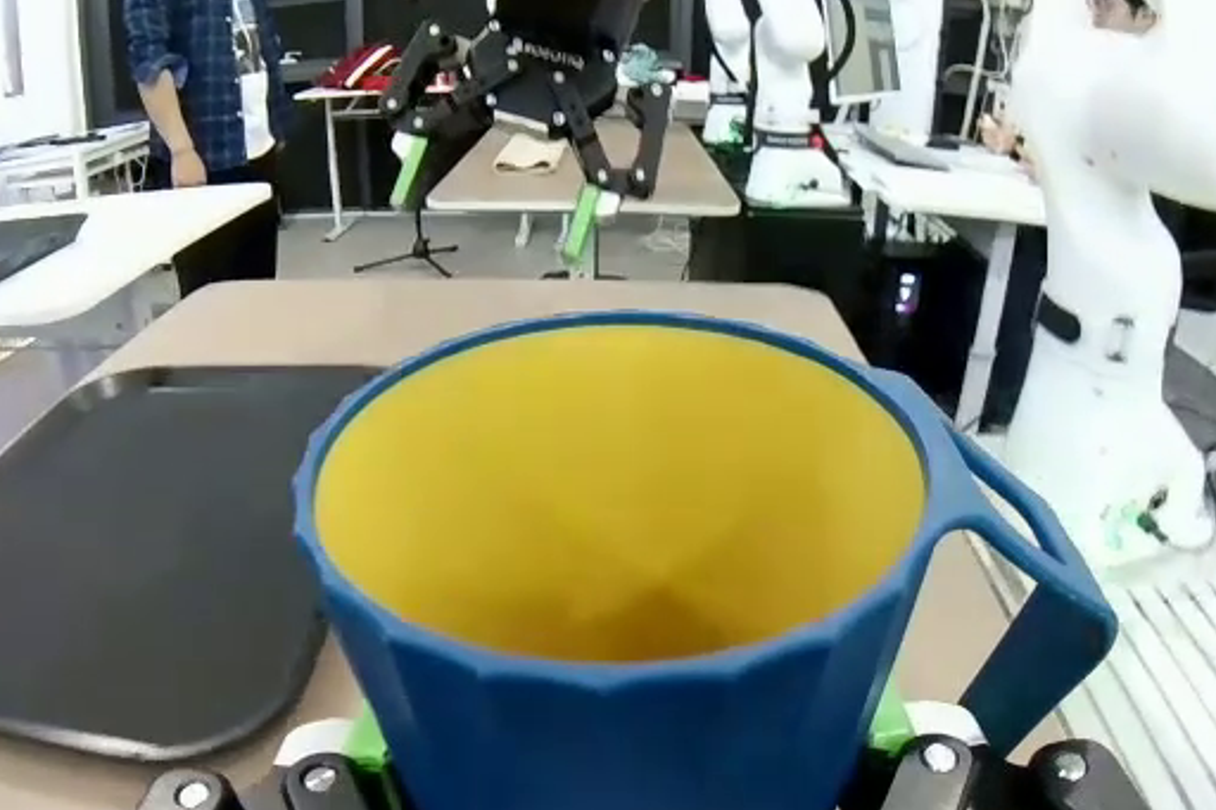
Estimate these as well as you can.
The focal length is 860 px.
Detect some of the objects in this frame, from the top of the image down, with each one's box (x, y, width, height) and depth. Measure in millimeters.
1. red bag: [318, 43, 138, 52]; 3821 mm
2. beige cloth: [494, 133, 74, 40]; 1896 mm

